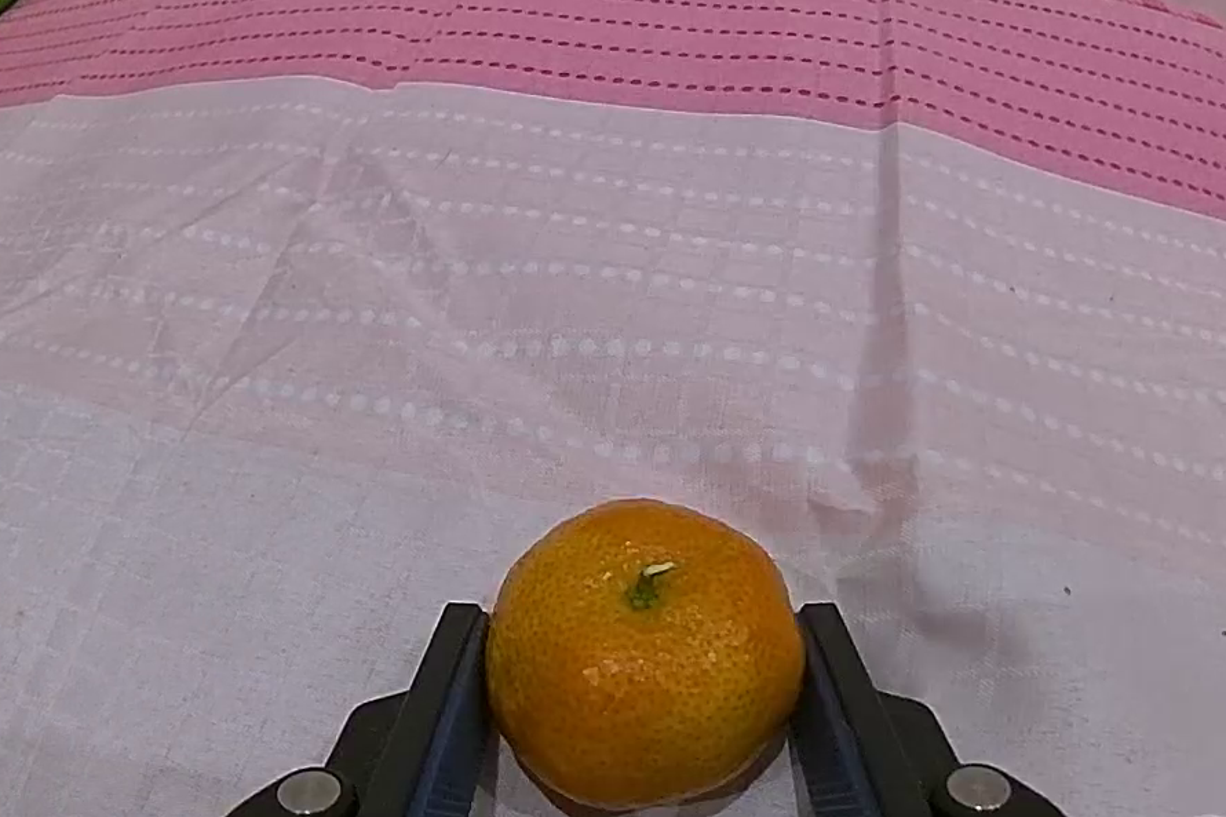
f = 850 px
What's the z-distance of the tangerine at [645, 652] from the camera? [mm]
94 mm
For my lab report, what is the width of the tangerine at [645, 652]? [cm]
3.9 cm
